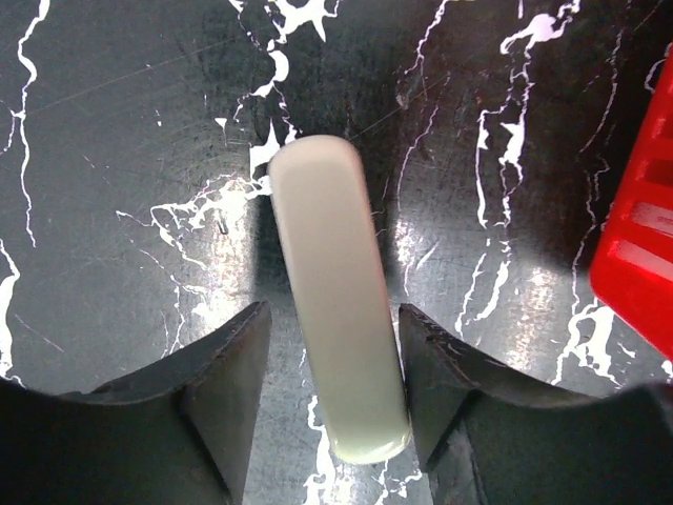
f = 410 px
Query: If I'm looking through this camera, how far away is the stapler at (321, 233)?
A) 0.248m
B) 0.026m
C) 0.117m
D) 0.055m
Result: C
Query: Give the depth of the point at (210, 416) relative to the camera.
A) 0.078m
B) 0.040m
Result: A
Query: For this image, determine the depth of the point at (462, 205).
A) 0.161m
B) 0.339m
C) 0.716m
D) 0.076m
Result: A
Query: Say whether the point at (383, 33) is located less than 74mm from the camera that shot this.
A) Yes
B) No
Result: B
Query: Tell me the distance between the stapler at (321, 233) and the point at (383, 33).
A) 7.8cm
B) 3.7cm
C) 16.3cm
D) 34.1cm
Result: A
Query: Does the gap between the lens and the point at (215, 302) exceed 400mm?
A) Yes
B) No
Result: B
